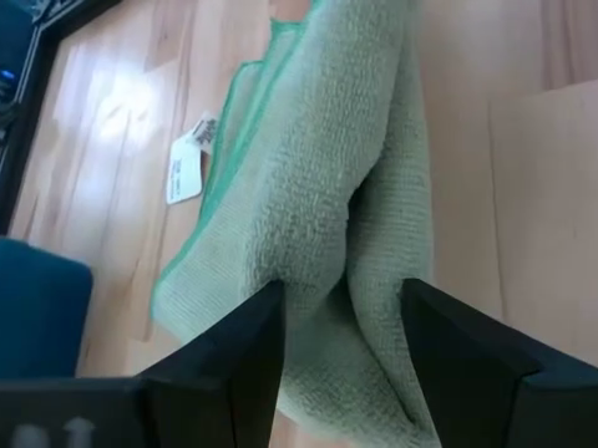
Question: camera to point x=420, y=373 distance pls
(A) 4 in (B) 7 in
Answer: A

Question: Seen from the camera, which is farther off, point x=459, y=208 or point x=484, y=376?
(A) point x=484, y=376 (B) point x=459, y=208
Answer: B

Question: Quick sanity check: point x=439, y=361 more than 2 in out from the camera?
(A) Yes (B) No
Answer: A

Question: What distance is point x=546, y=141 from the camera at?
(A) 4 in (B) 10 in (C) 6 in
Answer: C

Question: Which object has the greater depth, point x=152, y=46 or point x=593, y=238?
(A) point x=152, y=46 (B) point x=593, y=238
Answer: A

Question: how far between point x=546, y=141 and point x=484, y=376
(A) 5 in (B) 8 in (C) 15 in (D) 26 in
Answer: A

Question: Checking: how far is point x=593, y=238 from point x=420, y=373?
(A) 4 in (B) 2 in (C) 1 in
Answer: A

